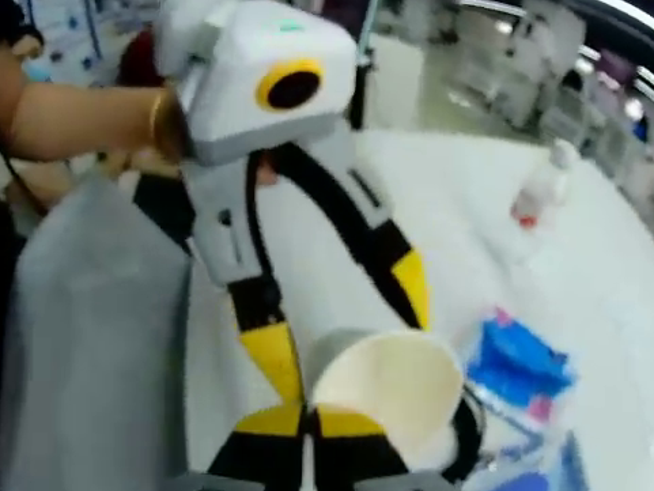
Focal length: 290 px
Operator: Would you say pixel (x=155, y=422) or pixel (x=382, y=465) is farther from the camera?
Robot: pixel (x=155, y=422)
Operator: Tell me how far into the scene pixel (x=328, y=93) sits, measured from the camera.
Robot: 109 millimeters
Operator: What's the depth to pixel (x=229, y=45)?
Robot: 74 millimeters
